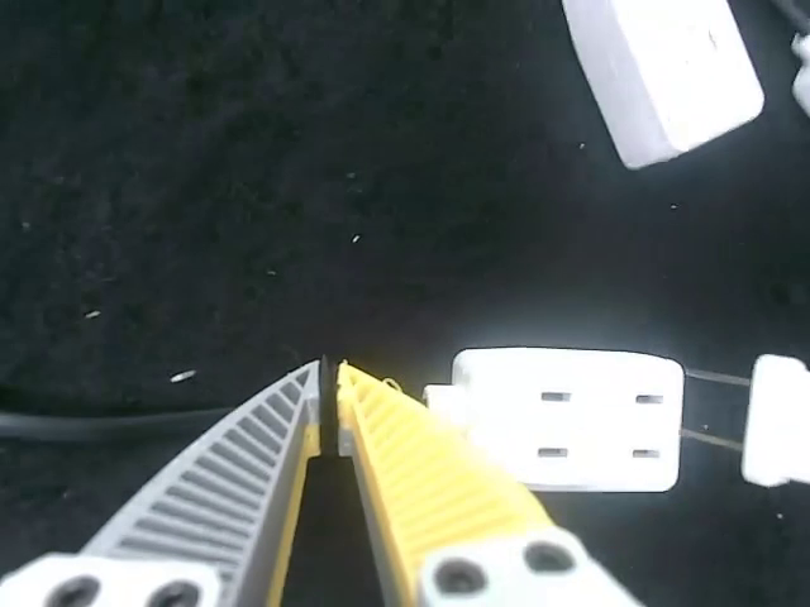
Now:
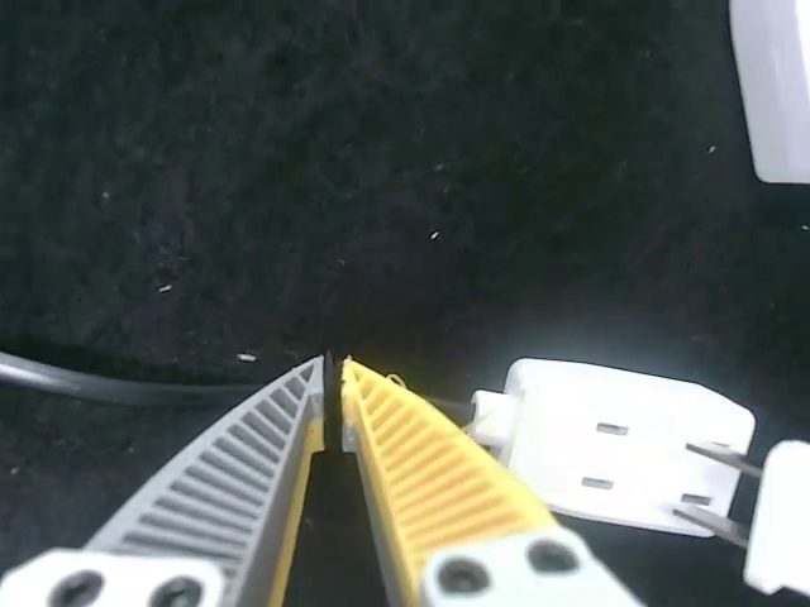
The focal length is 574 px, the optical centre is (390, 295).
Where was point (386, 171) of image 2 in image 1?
[304, 181]
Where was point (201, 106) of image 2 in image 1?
[118, 132]
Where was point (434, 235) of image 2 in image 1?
[355, 239]
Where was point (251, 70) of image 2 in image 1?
[164, 96]
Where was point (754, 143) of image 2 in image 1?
[617, 134]
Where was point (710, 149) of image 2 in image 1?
[580, 146]
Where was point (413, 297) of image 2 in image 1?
[345, 299]
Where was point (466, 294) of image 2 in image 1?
[395, 291]
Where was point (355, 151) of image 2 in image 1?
[272, 164]
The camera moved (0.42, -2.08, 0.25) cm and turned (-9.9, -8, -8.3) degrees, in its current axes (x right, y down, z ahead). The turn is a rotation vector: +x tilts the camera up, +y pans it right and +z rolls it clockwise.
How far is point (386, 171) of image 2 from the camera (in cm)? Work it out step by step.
Match in image 1: (304, 181)
Lens distortion: small
Corrected for the turn = (304, 181) rotated by (9.9, 8, 8.3) degrees = (408, 69)
Parallax in y = 69 - 171 = -102 px
Pixels from centre = 69 - 295 = -226 px
Depth = (focal length * move down - pixels from centre * move ahead) / parallax = (574 * (-2.08) - (-226) * 0.25) / (-102) = (-1193.92 - (-56.5)) / (-102) = -1137.42 / (-102) = 11.2 cm
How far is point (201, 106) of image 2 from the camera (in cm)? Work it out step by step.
Match in image 1: (118, 132)
Lens distortion: small
Corrected for the turn = (118, 132) rotated by (9.9, 8, 8.3) degrees = (229, -3)
Parallax in y = -3 - 106 = -109 px
Pixels from centre = -3 - 295 = -298 px
Depth = (focal length * move down - pixels from centre * move ahead) / parallax = (574 * (-2.08) - (-298) * 0.25) / (-109) = (-1193.92 - (-74.5)) / (-109) = -1119.42 / (-109) = 10.3 cm
